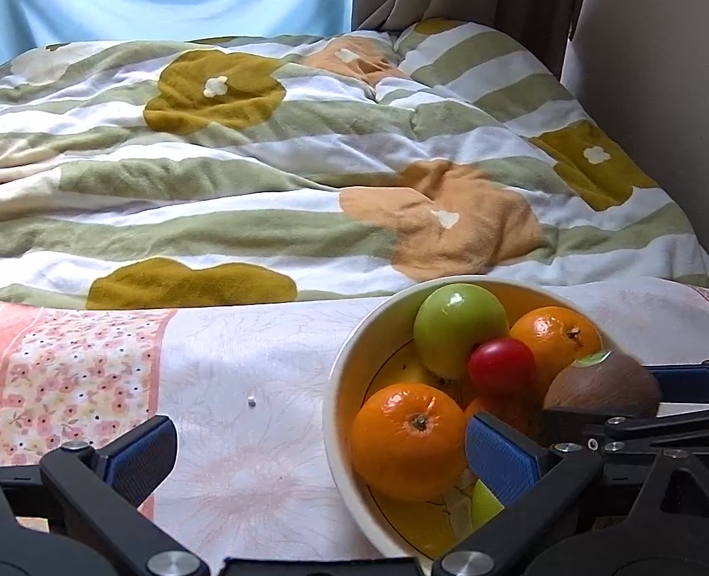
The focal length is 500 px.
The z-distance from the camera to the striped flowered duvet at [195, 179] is 68.4 cm.
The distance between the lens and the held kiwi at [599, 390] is 19.7 cm.
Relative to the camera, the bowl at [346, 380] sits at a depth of 25.4 cm.
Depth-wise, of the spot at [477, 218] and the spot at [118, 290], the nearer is the spot at [118, 290].
